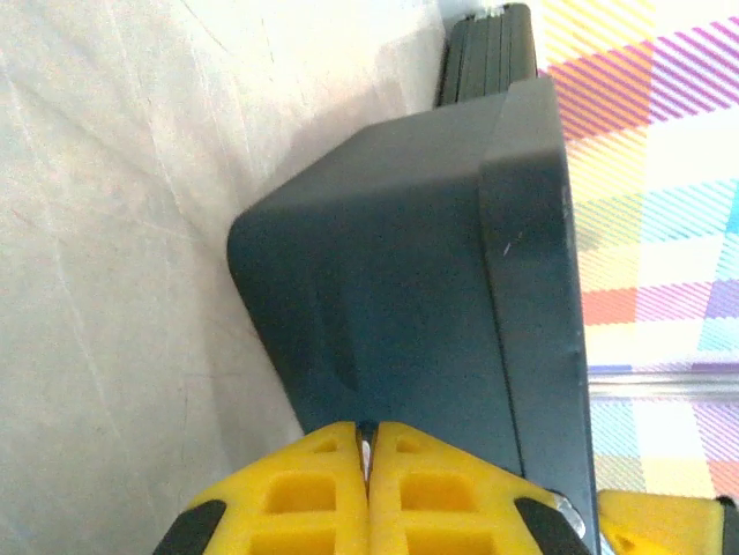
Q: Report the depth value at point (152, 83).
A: 9.1 cm
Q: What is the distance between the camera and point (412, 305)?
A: 9.2 cm
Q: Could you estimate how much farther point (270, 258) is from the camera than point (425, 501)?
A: 2.9 cm
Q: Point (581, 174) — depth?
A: 50.6 cm
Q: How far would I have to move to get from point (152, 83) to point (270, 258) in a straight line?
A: 4.2 cm
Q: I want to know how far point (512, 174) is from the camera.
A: 7.4 cm
